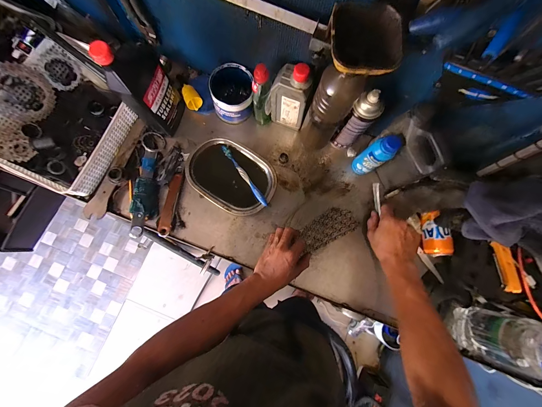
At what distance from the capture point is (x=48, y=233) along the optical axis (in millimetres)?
1392

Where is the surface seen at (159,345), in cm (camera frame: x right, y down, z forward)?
(-17.1, 21.7, 36.9)

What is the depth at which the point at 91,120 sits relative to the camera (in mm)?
613

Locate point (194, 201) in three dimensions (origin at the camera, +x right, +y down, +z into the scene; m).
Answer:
(-0.185, -0.004, 0.586)

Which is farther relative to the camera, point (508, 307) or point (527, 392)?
point (527, 392)

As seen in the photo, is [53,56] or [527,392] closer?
[53,56]

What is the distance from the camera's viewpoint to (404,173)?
512 mm

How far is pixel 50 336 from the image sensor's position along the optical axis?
1.30 meters

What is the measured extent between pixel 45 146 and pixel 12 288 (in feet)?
4.19

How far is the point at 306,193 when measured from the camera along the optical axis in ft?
1.98

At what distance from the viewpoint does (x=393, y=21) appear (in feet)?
1.02

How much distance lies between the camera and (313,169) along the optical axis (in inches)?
24.14

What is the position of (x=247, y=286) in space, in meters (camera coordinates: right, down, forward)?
(-0.045, 0.164, 0.475)

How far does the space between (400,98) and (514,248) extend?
397mm

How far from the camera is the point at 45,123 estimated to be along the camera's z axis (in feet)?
1.98

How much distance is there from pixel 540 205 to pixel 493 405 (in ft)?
2.26

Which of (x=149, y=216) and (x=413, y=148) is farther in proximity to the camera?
(x=149, y=216)

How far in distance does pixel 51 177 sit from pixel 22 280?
122.8 centimetres

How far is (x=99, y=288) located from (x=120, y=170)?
1135 mm

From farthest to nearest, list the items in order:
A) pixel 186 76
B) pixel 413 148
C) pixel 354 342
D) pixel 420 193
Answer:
pixel 354 342, pixel 186 76, pixel 420 193, pixel 413 148

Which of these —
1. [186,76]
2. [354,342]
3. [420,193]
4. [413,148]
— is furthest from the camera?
[354,342]

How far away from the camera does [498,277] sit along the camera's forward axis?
1.622ft

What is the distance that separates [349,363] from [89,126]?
1399 mm
